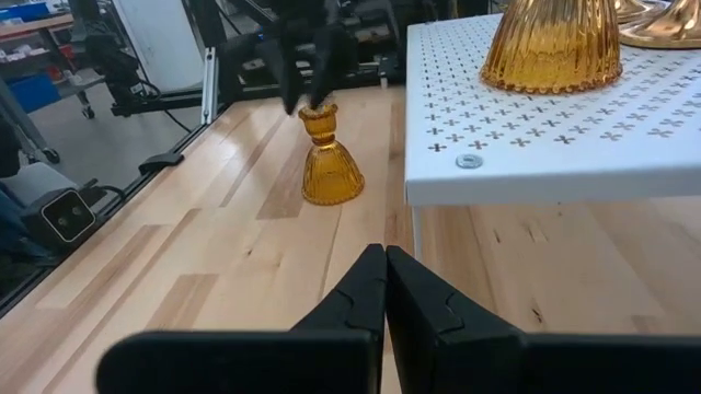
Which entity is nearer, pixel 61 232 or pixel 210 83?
pixel 61 232

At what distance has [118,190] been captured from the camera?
443mm

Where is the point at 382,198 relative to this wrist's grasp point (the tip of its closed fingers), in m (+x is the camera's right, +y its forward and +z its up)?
(0.022, 0.249, 0.019)

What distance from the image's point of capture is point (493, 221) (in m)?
0.304

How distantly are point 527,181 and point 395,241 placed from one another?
0.187 metres

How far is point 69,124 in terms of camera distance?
3.525m

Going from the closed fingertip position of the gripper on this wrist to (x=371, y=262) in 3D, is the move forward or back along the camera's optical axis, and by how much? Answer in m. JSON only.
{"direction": "back", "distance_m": 0.020}

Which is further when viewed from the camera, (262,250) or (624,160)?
(262,250)

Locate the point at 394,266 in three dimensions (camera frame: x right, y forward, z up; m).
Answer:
(0.011, 0.086, -0.016)

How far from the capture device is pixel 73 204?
14.26 inches

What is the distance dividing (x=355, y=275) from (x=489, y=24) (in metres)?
0.333

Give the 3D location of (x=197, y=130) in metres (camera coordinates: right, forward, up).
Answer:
(-0.261, 0.607, 0.117)

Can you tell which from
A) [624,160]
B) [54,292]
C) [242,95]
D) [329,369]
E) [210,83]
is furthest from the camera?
[242,95]

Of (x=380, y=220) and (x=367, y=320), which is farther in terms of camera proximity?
(x=380, y=220)

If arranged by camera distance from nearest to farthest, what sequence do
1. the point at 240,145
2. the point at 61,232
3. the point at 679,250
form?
the point at 679,250, the point at 61,232, the point at 240,145

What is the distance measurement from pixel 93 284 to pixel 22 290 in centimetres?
7.1

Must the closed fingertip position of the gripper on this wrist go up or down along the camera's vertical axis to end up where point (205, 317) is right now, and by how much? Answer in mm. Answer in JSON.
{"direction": "down", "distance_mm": 70}

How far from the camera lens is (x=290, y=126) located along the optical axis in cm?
55.7

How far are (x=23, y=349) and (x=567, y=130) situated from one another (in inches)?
14.88

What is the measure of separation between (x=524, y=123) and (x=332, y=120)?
0.220m

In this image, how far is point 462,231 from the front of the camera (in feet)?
0.983

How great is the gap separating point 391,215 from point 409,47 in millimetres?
147

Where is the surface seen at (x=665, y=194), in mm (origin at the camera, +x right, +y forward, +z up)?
(104, 116, 2)

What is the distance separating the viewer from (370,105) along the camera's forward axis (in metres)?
0.584

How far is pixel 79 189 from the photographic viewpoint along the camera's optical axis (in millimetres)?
380

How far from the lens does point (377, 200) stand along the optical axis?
356 mm

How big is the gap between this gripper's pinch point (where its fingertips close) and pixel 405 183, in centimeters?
3.3
